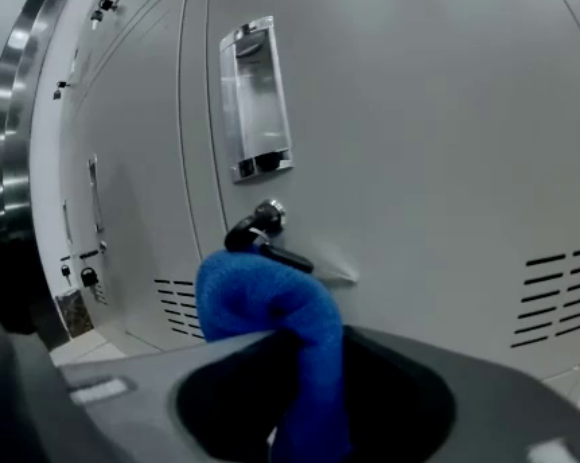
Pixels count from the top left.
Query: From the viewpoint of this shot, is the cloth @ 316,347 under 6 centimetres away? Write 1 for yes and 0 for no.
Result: 0
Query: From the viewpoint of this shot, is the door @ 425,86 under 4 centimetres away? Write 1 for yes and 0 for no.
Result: 0
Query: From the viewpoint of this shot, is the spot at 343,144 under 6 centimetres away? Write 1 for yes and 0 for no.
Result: 0
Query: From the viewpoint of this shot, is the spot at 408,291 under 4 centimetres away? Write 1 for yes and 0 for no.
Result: 0
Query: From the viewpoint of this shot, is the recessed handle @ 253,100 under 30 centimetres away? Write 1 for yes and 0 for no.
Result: 1
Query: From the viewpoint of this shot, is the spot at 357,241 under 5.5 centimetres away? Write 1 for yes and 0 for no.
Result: 0
